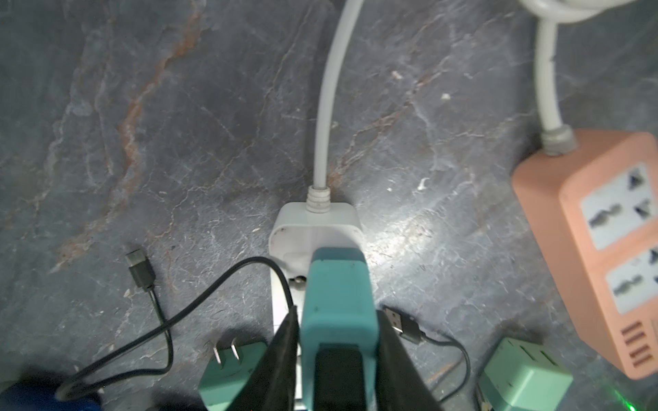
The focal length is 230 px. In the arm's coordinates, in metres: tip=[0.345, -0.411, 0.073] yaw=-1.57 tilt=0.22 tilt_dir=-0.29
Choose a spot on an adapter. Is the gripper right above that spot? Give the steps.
Adapter: pixel (586, 193)
Going straight down, the gripper lands at: (326, 258)
Gap right in the picture ≈ 0.128 m
Gap up in the picture ≈ 0.046 m
Picture right, in the arm's axes = (cos(yaw), sin(yaw)) = (cos(-1.57), sin(-1.57)) = (0.001, -1.000)
Picture up, in the arm's axes = (-sin(yaw), cos(yaw)) = (1.000, 0.001)
Move = gap right × picture right + gap up × picture up = 0.128 × (0.001, -1.000) + 0.046 × (1.000, 0.001) = (0.046, -0.128) m
Goal = tip + move = (0.345, -0.411) + (0.046, -0.128) = (0.391, -0.539) m
Length of the move = √(0.046² + (-0.128)²) = 0.136 m
Lined up (within 0.02 m)? 0.136 ≥ 0.02, so no
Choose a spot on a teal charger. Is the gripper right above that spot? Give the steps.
Teal charger: pixel (339, 315)
Going straight down, the gripper lands at: (326, 258)
Gap right in the picture ≈ 0.001 m
Gap up in the picture ≈ 0.022 m (measured in the arm's xy plane; from this camera angle, the point appears below the landing spot)
Picture right, in the arm's axes = (cos(yaw), sin(yaw)) = (cos(-1.57), sin(-1.57)) = (0.001, -1.000)
Picture up, in the arm's axes = (-sin(yaw), cos(yaw)) = (1.000, 0.001)
Move = gap right × picture right + gap up × picture up = 0.001 × (0.001, -1.000) + 0.022 × (1.000, 0.001) = (0.022, -0.001) m
Goal = tip + move = (0.345, -0.411) + (0.022, -0.001) = (0.367, -0.412) m
Length of the move = √(0.022² + (-0.001)²) = 0.022 m
Lined up (within 0.02 m)? 0.022 ≥ 0.02, so no
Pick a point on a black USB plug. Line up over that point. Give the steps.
Black USB plug: pixel (140, 267)
Going straight down, the gripper lands at: (326, 258)
Gap right in the picture ≈ -0.118 m
Gap up in the picture ≈ -0.002 m
Picture right, in the arm's axes = (cos(yaw), sin(yaw)) = (cos(-1.57), sin(-1.57)) = (0.001, -1.000)
Picture up, in the arm's axes = (-sin(yaw), cos(yaw)) = (1.000, 0.001)
Move = gap right × picture right + gap up × picture up = -0.118 × (0.001, -1.000) + (-0.002) × (1.000, 0.001) = (-0.002, 0.118) m
Goal = tip + move = (0.345, -0.411) + (-0.002, 0.118) = (0.343, -0.293) m
Length of the move = √((-0.002)² + 0.118²) = 0.118 m
Lined up to begin with (within 0.02 m)? 0.118 ≥ 0.02, so no
